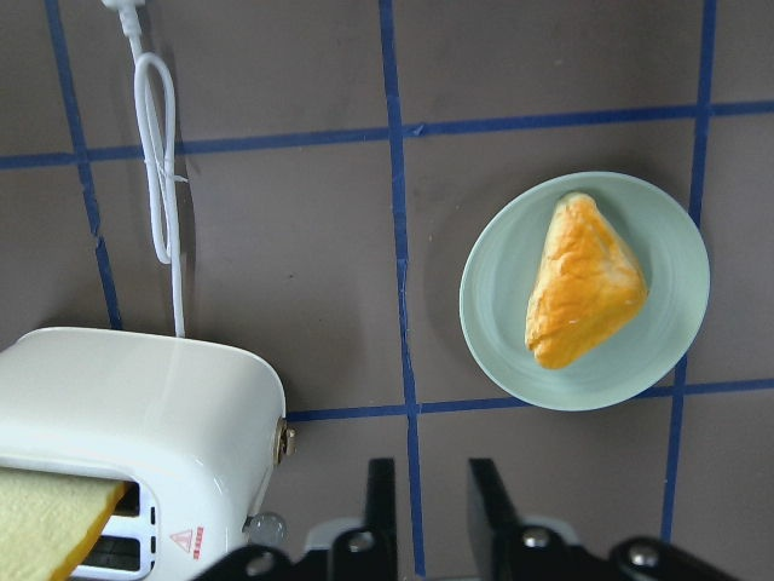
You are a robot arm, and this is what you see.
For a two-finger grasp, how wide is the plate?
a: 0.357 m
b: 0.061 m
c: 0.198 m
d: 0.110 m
c: 0.198 m
